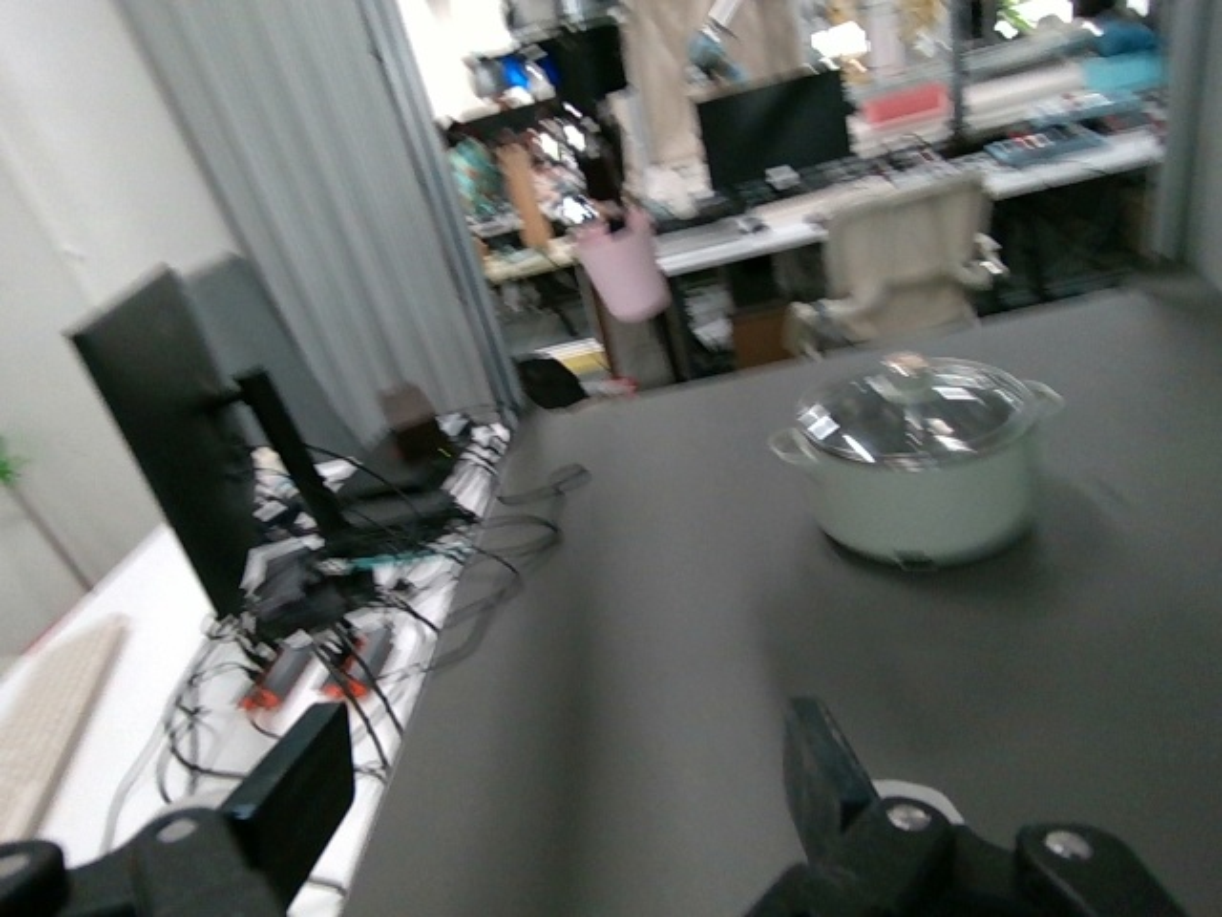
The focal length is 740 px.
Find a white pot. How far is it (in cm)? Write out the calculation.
Pixel: (913, 453)
Endpoints: (792, 428), (1035, 488)
Size in pixels = sqrt((1035 - 792)**2 + (488 - 428)**2) = 250 px
Actual size ~ 25.7 cm
Distance = focal length * actual size / size in pixels = 740 * 25.7 / 250 = 76.1 cm
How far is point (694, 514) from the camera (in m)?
0.996
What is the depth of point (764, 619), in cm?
77.9
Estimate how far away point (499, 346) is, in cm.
140.1
